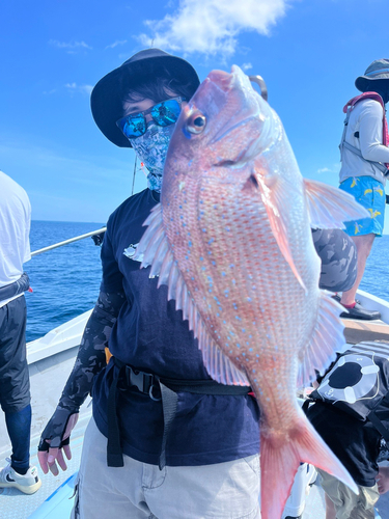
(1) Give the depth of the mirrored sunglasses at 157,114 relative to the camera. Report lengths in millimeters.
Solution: about 894 mm
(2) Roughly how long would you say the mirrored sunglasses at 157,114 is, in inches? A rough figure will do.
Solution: about 6 in
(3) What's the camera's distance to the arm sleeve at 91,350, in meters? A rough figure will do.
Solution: about 1.03 m
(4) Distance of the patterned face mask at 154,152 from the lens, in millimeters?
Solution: about 894 mm
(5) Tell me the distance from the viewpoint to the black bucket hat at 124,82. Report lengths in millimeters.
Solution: about 955 mm
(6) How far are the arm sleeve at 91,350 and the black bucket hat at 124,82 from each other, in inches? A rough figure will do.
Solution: about 25 in
